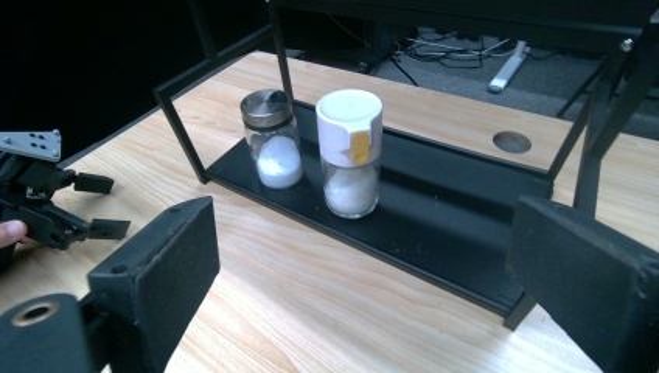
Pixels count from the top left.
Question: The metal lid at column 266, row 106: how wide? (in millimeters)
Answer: ~52 millimeters.

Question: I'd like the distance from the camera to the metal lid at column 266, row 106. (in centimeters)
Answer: ~35.3 centimeters.

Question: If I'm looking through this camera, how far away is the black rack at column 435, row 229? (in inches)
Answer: ~14.1 inches.

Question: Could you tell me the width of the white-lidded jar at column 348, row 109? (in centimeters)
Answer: ~5.5 centimeters.

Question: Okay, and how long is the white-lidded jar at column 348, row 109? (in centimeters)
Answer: ~13.3 centimeters.

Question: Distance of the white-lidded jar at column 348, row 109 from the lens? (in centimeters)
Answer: ~29.6 centimeters.

